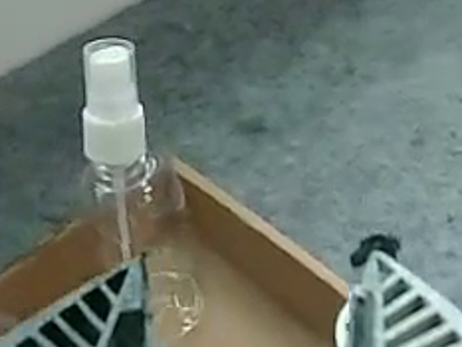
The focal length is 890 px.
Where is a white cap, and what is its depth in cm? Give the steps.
Location: (115, 139)
Endpoints: (108, 38), (116, 165)
Size in the image = sqrt((116 - 108)^2 + (165 - 38)^2) = 127 px
True size: about 4.6 cm
Distance = focal length * true size / size in the image = 890 * 4.6 / 127 = 32.2 cm
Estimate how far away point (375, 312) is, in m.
0.11
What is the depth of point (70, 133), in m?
0.50
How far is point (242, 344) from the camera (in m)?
0.39
